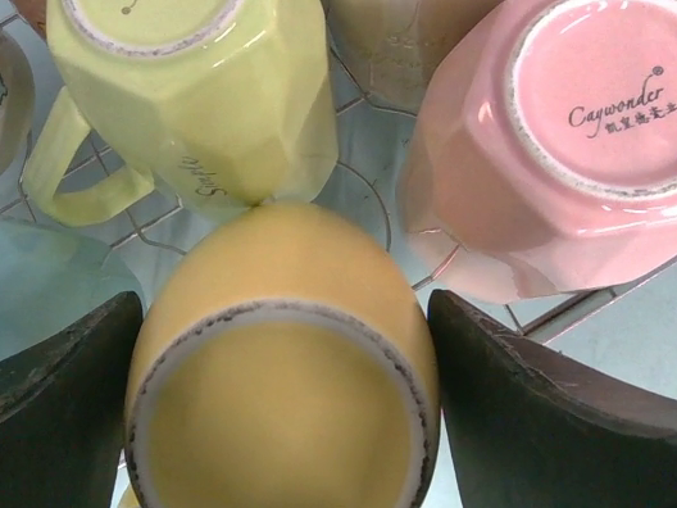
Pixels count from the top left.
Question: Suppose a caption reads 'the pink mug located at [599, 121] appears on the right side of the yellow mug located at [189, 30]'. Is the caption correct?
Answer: yes

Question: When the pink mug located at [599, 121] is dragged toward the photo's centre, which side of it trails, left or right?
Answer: right

